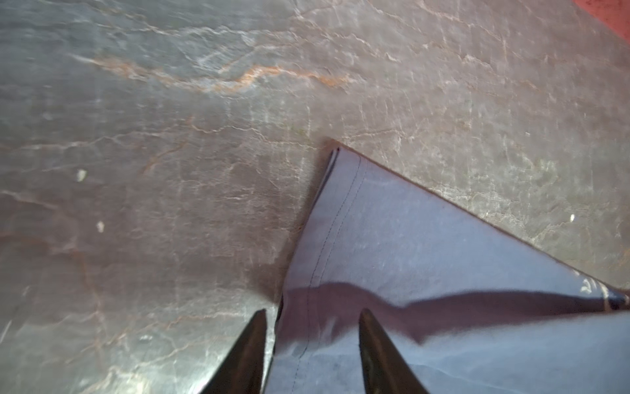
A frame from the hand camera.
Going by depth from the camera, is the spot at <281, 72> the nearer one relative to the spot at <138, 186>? No
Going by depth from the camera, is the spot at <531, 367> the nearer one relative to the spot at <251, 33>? No
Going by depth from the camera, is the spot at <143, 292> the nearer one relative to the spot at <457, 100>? Yes
